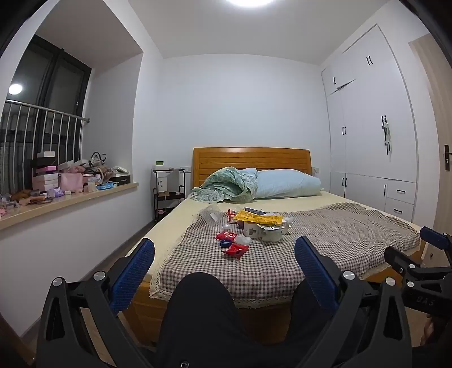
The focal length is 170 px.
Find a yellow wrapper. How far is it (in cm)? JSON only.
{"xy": [258, 218], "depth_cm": 76.8}
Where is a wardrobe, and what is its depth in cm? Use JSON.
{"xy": [367, 141], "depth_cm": 154.3}
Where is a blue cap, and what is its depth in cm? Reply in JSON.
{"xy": [226, 242], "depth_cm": 70.7}
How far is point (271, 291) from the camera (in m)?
0.45
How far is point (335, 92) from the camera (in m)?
2.02
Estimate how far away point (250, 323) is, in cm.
46.5
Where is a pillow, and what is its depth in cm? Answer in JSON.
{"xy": [285, 184], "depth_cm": 177.7}
